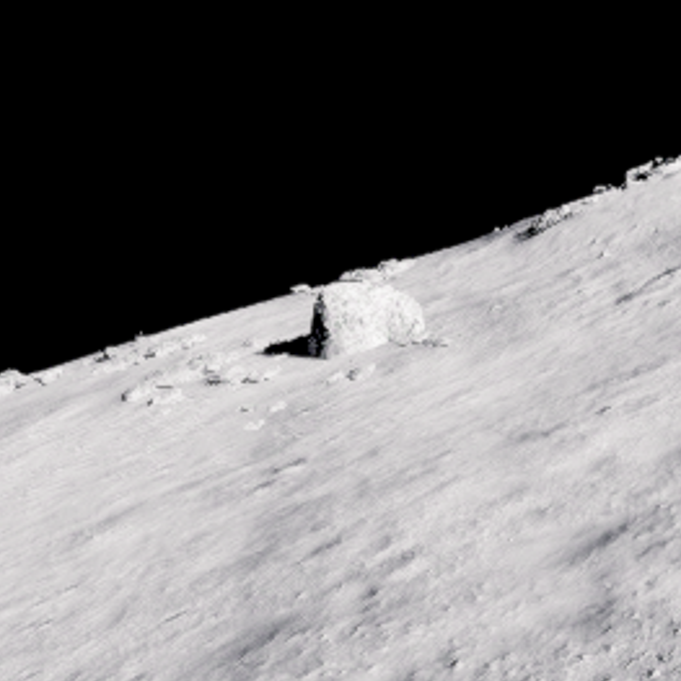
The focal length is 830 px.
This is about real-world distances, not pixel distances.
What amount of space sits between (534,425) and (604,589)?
6007 mm

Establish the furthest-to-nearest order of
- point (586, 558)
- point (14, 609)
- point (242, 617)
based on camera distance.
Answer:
point (14, 609)
point (242, 617)
point (586, 558)

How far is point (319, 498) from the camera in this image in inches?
572

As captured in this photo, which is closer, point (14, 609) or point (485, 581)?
point (485, 581)

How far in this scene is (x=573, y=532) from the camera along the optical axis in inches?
407

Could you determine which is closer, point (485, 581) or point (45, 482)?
point (485, 581)

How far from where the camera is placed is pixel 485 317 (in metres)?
24.8

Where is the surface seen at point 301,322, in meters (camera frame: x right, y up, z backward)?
(-1.66, 0.65, -32.03)

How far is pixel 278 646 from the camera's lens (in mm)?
9890

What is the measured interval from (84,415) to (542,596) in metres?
19.6

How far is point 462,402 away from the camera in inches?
686

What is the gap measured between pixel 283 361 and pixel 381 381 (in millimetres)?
5743

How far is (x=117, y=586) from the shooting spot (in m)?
13.3

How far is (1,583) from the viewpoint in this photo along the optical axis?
14.9 m

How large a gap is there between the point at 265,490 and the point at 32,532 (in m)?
5.45

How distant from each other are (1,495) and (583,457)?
1440cm

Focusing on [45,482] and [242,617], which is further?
[45,482]

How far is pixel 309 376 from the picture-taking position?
23415 mm

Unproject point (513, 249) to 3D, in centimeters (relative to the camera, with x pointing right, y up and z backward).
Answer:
(713, 380, -3601)

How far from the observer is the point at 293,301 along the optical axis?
127 ft

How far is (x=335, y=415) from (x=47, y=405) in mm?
14060

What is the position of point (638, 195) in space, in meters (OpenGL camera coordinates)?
(11.81, 5.83, -34.87)

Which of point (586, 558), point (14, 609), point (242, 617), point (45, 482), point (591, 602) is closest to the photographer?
point (591, 602)
